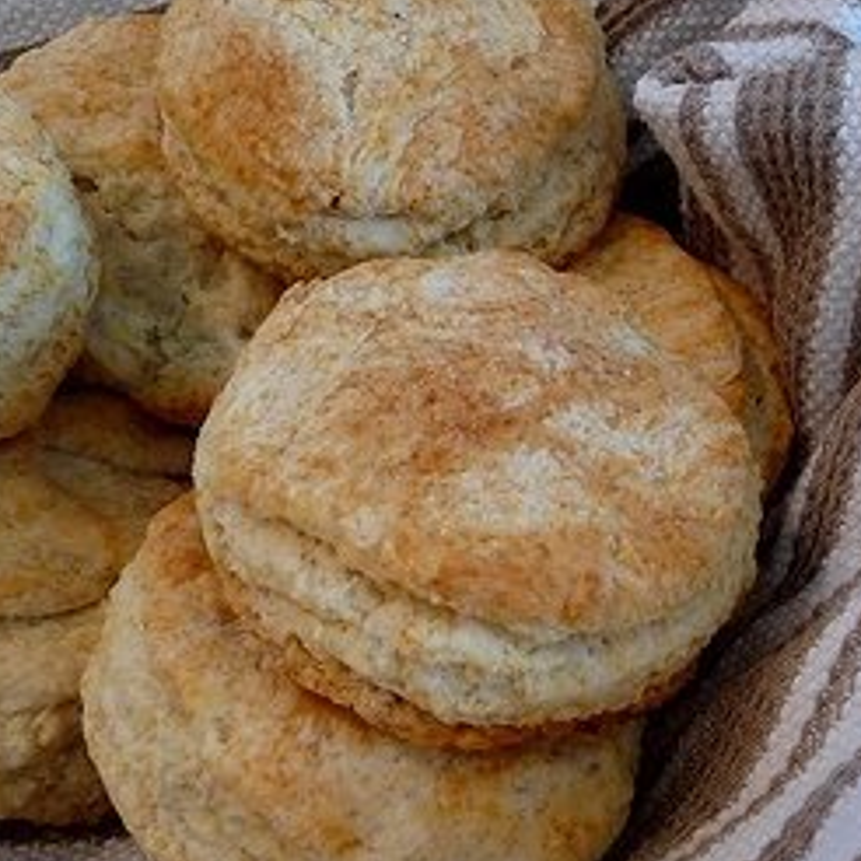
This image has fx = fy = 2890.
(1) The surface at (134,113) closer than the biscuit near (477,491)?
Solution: No.
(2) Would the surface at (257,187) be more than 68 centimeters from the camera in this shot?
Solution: No.
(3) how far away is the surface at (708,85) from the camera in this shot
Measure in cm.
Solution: About 41.0 centimeters.
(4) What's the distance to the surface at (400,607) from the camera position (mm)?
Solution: About 345 millimeters.
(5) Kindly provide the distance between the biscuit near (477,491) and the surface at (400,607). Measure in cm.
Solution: About 1.7 centimeters.
